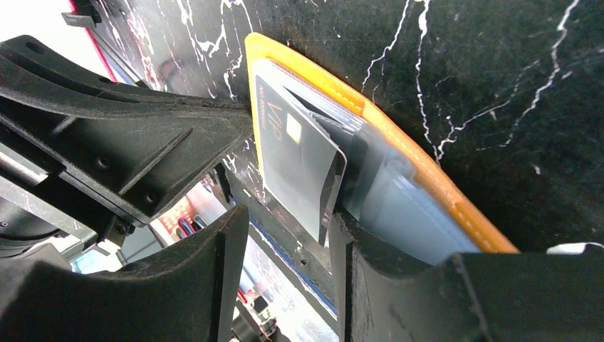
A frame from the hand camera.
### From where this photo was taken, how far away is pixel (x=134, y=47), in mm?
The camera is 313 millimetres from pixel (x=134, y=47).

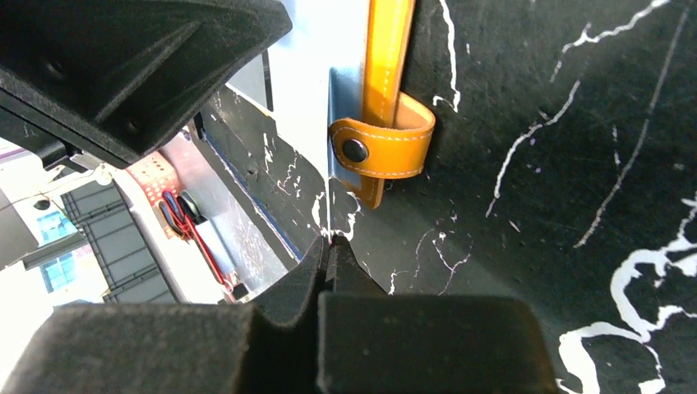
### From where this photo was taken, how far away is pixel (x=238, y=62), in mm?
The camera is 137 millimetres from pixel (x=238, y=62).

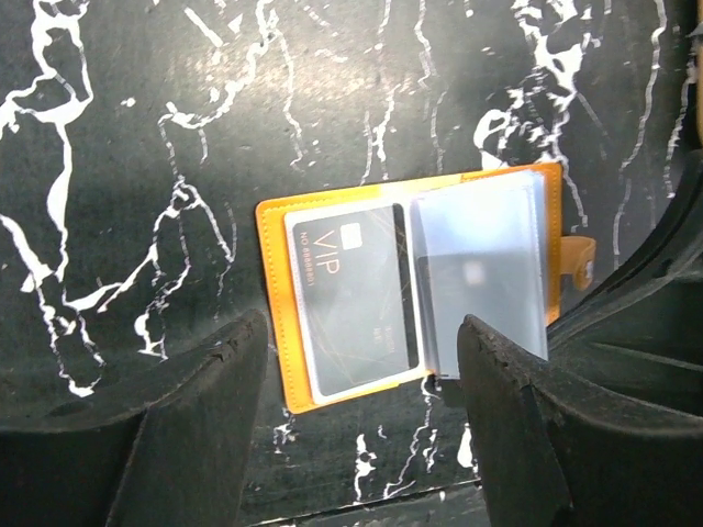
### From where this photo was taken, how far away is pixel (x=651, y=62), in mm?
The camera is 252 millimetres from pixel (x=651, y=62).

